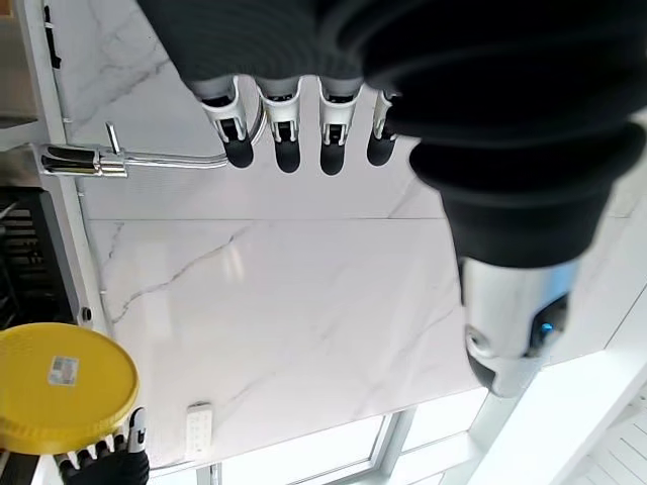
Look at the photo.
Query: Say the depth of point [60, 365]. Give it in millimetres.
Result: 390mm
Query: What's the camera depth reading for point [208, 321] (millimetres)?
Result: 738mm
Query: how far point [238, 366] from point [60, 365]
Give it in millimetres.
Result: 472mm
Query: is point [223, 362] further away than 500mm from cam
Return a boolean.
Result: true
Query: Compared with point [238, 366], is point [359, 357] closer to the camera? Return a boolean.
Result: false
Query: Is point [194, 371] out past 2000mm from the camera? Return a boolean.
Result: false
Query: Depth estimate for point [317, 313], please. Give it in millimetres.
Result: 854mm
